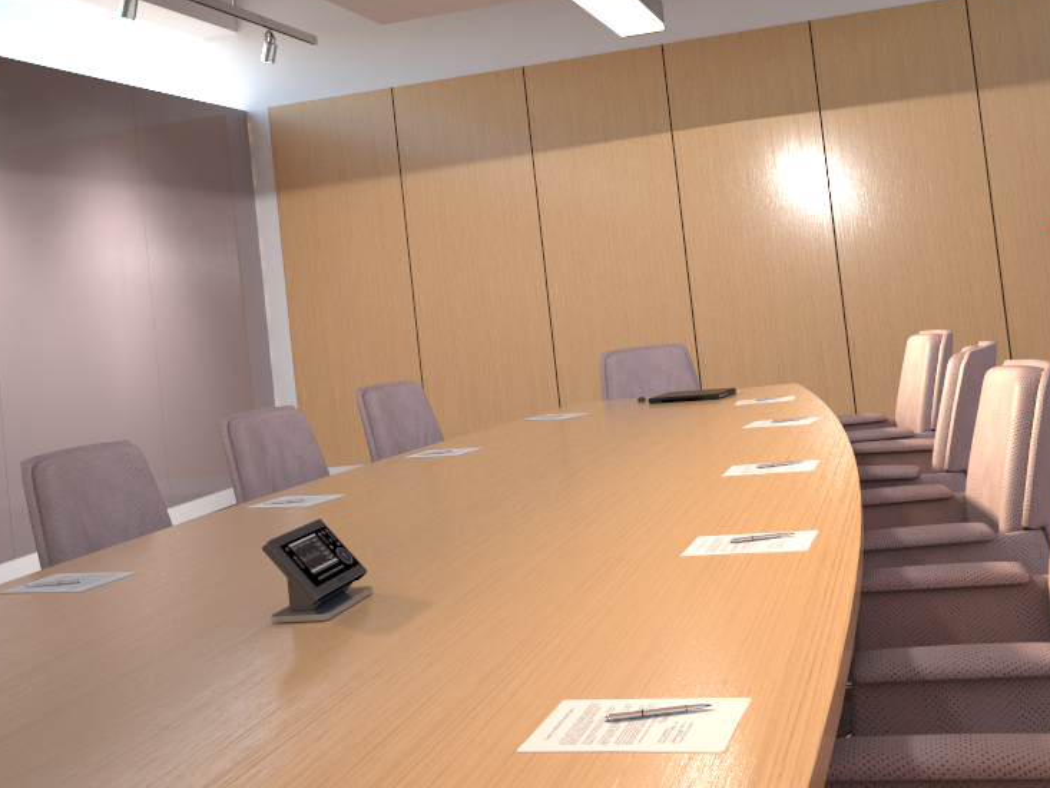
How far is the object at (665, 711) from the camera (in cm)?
145.1
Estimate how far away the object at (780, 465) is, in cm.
326.1
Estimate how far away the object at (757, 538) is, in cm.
236.5
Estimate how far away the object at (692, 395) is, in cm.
550.1
